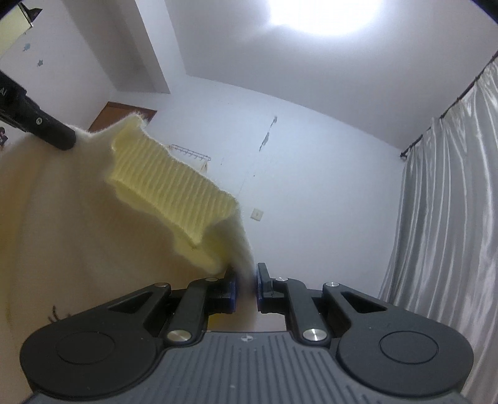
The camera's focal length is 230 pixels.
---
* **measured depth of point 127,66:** 2.31 m
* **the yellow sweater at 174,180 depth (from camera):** 0.12 m
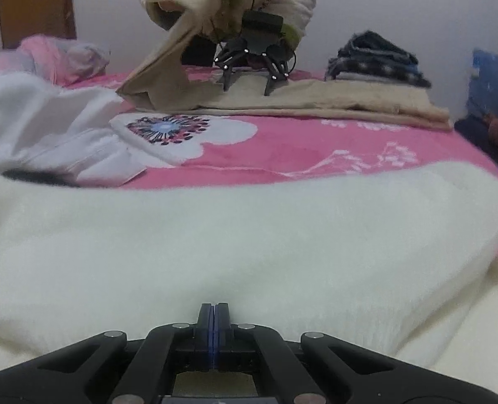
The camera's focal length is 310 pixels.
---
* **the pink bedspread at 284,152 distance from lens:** 0.34 m
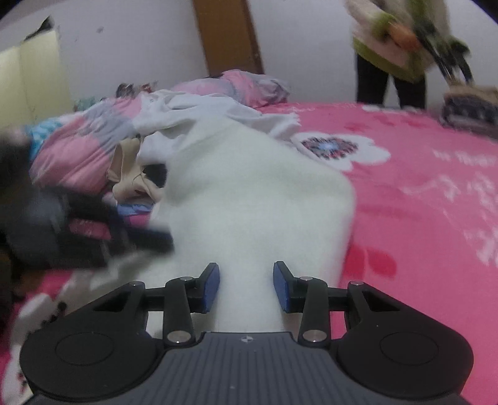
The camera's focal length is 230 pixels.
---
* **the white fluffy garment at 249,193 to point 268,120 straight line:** 0.22 m
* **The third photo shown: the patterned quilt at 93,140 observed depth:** 0.43 m
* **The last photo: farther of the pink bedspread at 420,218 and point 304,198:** the pink bedspread at 420,218
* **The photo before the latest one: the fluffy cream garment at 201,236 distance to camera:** 0.19 m
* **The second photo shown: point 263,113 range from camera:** 0.46 m
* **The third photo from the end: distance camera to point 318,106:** 2.11 m
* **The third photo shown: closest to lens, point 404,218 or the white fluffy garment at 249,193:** the white fluffy garment at 249,193
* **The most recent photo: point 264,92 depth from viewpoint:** 1.16 m
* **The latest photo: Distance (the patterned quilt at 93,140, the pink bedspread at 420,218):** 0.61 m
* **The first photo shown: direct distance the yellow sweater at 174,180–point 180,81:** 2.87 m
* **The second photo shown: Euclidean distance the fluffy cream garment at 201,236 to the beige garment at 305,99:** 0.37 m
